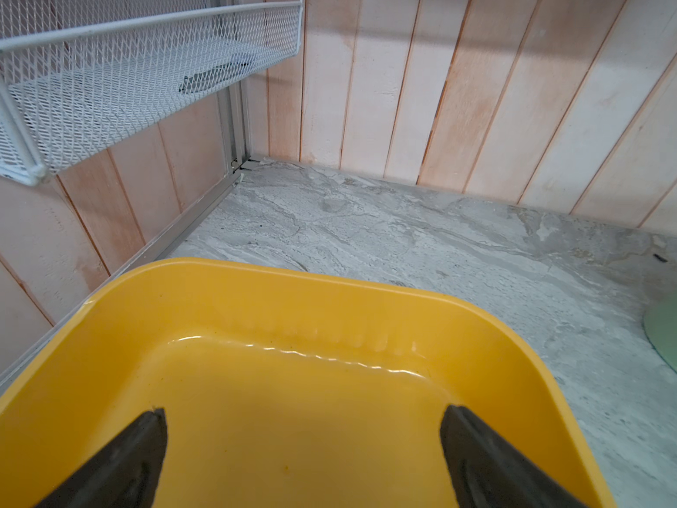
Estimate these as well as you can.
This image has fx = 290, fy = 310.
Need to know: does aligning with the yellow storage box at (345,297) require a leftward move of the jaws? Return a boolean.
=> False
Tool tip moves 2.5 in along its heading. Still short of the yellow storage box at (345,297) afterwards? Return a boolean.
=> True
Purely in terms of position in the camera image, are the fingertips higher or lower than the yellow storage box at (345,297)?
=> Lower
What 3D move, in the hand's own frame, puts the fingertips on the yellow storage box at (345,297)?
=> Right 1.0 in / down 0.8 in / forward 3.6 in
